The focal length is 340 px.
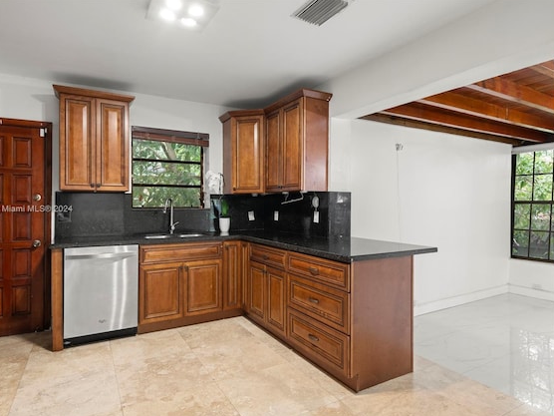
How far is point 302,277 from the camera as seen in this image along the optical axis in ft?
9.39

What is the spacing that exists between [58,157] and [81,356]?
1.98m

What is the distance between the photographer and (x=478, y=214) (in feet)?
17.3

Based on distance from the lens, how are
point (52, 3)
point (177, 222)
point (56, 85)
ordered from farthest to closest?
point (177, 222) → point (56, 85) → point (52, 3)

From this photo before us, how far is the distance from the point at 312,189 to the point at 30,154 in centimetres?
285

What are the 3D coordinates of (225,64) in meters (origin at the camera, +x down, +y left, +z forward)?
(-1.31, 0.47, 3.13)

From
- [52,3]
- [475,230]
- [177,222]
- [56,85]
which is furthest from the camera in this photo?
[475,230]

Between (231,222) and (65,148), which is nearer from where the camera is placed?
(65,148)

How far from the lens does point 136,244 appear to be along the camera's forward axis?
323 cm

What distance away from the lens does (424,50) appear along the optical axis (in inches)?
103

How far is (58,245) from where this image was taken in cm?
291

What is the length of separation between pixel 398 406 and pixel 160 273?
2.33 metres

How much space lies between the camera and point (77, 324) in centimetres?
298

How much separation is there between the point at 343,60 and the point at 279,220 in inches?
82.8

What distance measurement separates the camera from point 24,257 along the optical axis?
11.0ft

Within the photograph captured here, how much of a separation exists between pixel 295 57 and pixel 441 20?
3.74 ft

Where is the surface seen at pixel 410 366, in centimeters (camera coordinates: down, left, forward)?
(122, -102, 268)

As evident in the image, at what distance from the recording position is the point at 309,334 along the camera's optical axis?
9.08ft

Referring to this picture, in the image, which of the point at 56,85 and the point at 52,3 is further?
the point at 56,85

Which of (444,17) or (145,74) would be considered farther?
(145,74)

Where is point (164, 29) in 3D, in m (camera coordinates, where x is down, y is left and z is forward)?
(-1.31, 0.83, 2.51)

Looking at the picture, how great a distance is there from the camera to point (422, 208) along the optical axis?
4605 millimetres

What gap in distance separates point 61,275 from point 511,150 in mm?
6625
